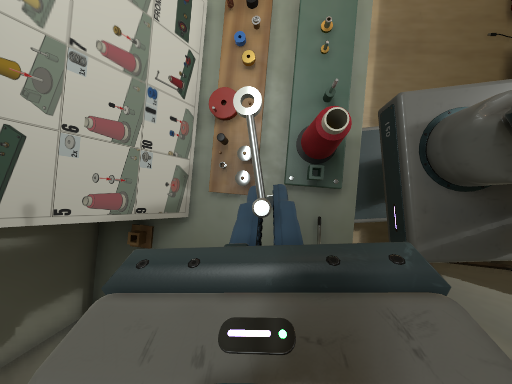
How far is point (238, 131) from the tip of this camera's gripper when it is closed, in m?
0.230

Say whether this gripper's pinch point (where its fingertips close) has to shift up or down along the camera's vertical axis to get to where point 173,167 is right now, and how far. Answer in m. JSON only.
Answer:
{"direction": "up", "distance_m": 0.046}

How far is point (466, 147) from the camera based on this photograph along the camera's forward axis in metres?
0.310

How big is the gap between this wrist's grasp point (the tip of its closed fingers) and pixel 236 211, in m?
0.209

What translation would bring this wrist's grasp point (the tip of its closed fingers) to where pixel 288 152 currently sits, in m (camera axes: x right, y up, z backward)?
(0.048, 0.073, -0.178)

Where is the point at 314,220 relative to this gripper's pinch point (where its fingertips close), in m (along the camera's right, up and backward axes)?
(0.096, -0.049, -0.185)

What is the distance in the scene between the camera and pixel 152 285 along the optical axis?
6.5 cm

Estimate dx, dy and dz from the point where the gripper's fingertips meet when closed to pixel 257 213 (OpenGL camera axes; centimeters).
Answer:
(-1.0, -0.7, 7.8)

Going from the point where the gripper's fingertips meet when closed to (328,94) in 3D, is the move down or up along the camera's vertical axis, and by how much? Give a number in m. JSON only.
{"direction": "up", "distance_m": 0.163}

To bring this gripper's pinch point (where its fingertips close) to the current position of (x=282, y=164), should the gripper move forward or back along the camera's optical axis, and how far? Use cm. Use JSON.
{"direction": "forward", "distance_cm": 19.3}

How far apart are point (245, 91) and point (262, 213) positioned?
5.9 cm

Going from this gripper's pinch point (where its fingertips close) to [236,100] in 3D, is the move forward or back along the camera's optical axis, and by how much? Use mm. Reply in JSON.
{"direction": "back", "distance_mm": 70}

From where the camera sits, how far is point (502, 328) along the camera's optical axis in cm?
46.1

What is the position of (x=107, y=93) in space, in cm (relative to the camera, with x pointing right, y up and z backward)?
(-19.9, 13.2, -25.6)

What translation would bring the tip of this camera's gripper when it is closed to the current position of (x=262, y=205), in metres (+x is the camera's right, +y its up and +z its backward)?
(-0.007, -0.003, 0.078)

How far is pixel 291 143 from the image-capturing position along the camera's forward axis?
1.119 ft

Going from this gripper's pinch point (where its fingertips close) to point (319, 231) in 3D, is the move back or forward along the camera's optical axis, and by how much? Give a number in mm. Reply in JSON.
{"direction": "forward", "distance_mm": 174}

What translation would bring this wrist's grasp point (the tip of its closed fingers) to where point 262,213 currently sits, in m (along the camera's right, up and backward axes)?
(-0.007, -0.007, 0.078)
